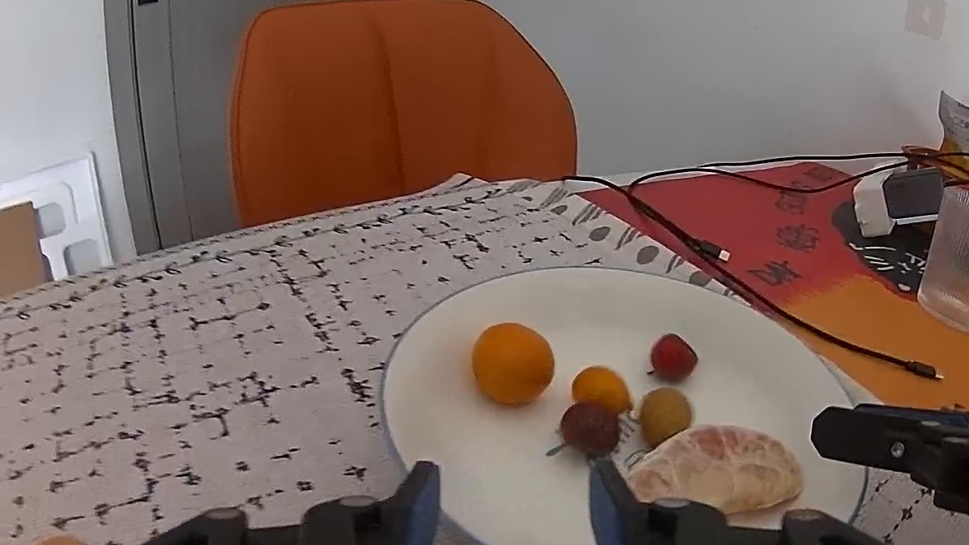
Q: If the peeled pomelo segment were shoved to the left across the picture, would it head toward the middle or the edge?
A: The middle
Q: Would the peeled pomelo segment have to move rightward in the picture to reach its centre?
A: No
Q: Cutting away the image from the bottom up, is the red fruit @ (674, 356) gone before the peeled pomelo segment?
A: No
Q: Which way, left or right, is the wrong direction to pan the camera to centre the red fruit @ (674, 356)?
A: Left
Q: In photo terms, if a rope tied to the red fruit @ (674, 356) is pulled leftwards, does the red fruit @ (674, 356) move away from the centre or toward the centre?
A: Toward the centre
